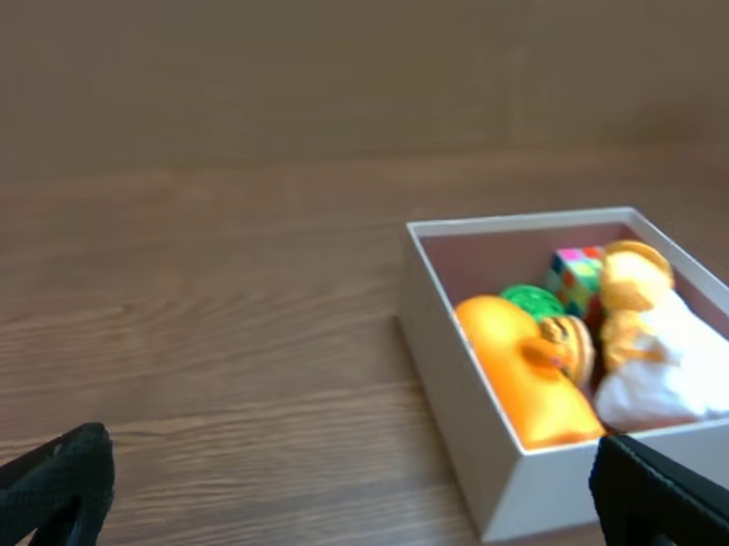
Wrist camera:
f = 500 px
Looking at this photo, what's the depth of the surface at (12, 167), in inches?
I'd estimate 22.0 inches.
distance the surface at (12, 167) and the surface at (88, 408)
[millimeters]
The distance is about 383 millimeters.
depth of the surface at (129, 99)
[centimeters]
Depth: 54.2 centimeters.
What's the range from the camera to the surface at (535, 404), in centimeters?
Roughly 27.8 centimeters.
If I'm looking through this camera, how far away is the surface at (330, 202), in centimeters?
Roughly 56.1 centimeters from the viewpoint.
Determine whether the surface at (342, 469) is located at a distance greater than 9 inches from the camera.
yep
